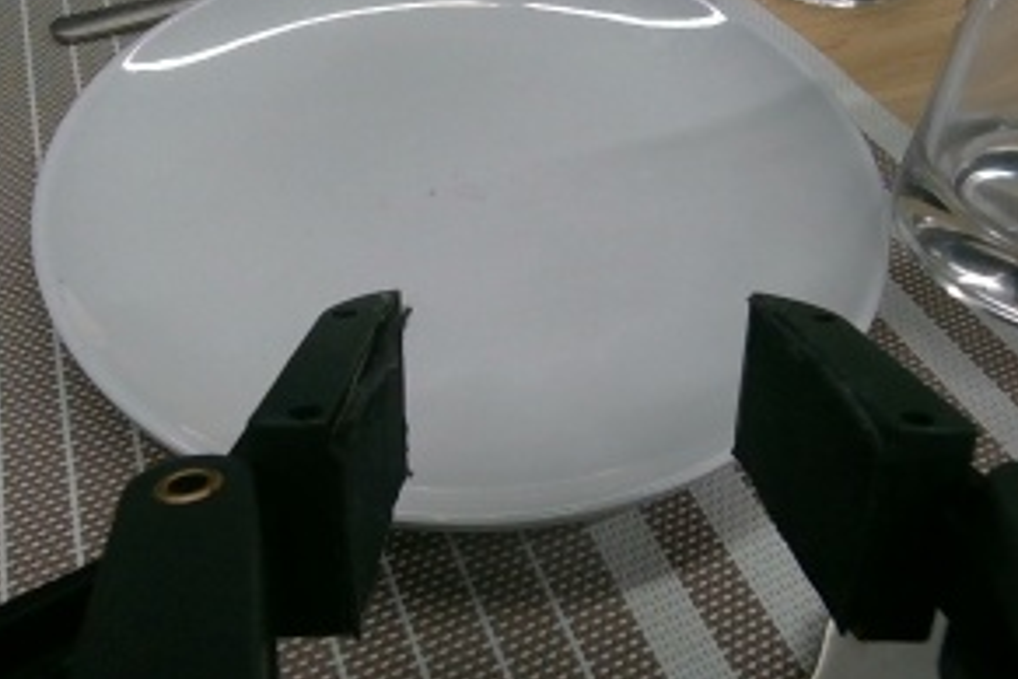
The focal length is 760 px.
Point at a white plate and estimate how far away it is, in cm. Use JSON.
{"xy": [481, 127], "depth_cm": 21.3}
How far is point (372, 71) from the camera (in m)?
0.225
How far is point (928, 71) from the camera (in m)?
0.250
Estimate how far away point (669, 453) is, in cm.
13.9
